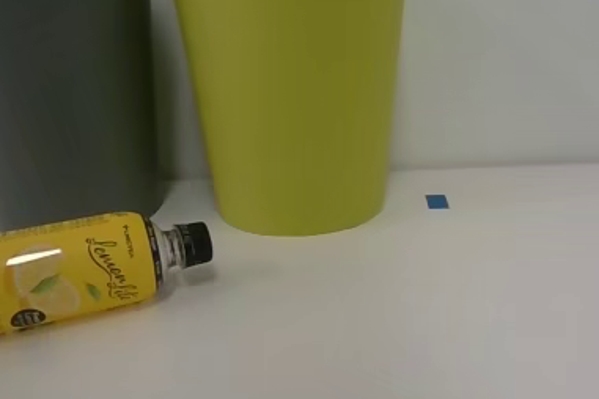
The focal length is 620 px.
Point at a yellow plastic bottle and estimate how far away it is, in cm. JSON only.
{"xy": [44, 277], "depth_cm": 38.2}
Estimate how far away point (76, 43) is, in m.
0.471
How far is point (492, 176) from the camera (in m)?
0.647
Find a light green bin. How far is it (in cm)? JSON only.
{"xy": [294, 90], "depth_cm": 46.4}
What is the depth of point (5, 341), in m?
0.397
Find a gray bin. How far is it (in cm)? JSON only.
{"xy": [44, 90], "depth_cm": 48.0}
